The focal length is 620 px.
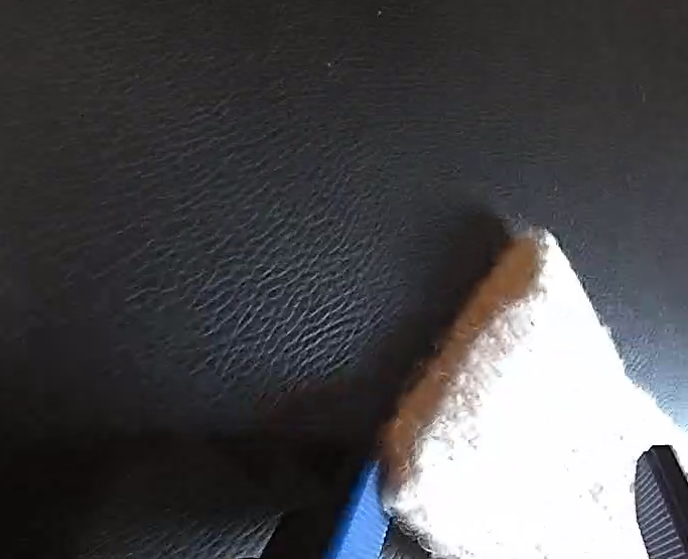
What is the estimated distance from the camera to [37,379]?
0.095 metres

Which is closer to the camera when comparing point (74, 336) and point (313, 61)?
point (74, 336)

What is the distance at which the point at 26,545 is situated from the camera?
0.089m

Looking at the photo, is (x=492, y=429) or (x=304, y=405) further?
(x=492, y=429)

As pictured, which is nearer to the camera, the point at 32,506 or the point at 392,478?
the point at 32,506

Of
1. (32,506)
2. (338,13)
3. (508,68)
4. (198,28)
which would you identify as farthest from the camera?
(508,68)

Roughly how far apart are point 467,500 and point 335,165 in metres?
0.082

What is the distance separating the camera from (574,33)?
0.643 ft

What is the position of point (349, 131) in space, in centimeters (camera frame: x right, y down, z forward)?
(0.0, -3.3, 13.7)

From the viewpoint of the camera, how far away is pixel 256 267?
0.398 feet

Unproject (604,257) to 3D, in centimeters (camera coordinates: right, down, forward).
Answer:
(8.4, -0.7, 18.7)

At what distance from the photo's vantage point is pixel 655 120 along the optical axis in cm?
22.2

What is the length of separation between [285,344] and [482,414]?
2.06 inches

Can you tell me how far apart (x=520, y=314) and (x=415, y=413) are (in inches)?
1.61

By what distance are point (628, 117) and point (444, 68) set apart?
9.5cm

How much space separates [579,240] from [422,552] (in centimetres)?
10.5

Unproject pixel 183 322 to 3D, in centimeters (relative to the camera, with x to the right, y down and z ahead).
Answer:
(-3.0, 0.8, 11.1)

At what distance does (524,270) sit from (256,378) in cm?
7.9

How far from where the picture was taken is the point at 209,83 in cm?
11.8

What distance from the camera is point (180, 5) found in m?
0.115

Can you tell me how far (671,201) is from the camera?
222 millimetres

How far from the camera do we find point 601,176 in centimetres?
19.3

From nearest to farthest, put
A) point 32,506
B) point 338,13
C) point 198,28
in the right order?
point 32,506
point 198,28
point 338,13
